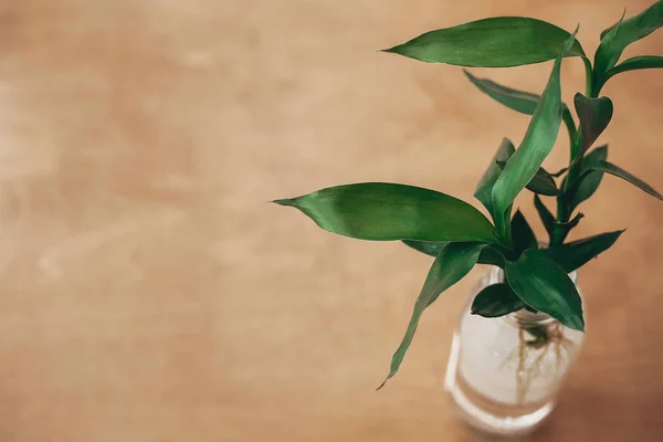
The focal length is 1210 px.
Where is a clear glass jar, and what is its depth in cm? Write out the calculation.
Location: (507, 367)
Edge pixels: (481, 429), (574, 272)
Apparent size = sqrt((574 - 481)**2 + (429 - 272)**2) = 182 px
Actual size ~ 12.0 cm
Distance from the camera = focal length * actual size / apparent size = 1210 * 12.0 / 182 = 79.8 cm
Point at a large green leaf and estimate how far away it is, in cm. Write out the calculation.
Location: (393, 213)
Edge pixels: (276, 200), (491, 224)
Apparent size = sqrt((491 - 276)**2 + (224 - 200)**2) = 216 px
Actual size ~ 11.0 cm
Distance from the camera = focal length * actual size / apparent size = 1210 * 11.0 / 216 = 61.6 cm
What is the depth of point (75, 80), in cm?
104.7
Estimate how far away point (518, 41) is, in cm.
64.4
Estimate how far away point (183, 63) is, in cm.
105.9
